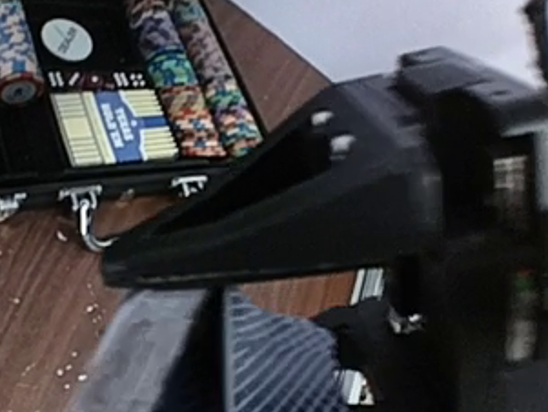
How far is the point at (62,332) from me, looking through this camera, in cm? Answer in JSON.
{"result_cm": 37.8}

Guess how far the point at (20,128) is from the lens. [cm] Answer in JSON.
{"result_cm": 41.7}

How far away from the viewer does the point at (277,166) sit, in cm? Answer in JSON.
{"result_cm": 15.8}

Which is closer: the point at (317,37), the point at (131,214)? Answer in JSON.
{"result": "point at (131,214)"}

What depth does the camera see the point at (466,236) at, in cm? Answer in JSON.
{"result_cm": 12.1}

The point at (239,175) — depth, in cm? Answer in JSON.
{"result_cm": 15.6}

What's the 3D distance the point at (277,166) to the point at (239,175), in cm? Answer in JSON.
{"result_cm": 1.0}

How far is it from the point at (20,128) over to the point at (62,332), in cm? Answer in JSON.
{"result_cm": 15.2}

